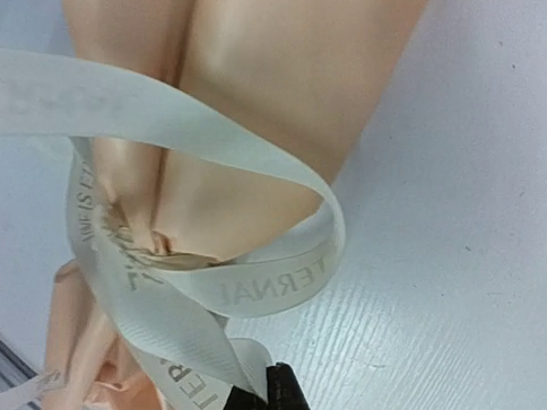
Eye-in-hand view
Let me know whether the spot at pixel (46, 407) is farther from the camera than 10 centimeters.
yep

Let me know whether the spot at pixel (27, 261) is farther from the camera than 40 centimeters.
nope

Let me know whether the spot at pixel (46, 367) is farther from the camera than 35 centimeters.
nope

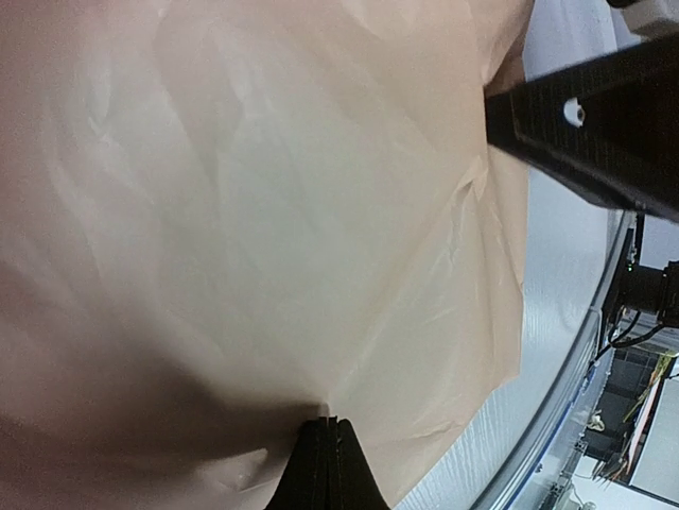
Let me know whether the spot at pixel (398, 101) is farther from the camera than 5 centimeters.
yep

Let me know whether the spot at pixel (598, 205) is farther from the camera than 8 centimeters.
yep

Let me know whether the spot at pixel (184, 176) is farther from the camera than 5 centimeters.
yep

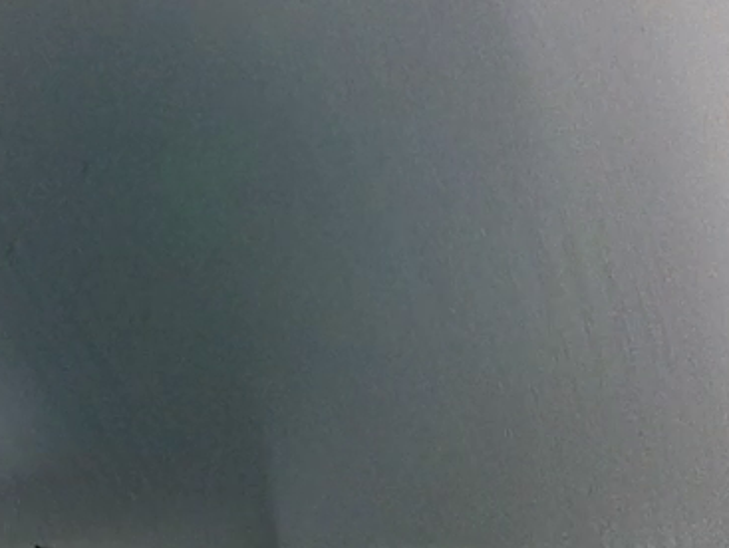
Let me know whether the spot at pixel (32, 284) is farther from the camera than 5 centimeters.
yep

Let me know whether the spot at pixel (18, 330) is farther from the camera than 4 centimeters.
yep

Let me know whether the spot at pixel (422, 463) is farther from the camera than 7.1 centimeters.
yep

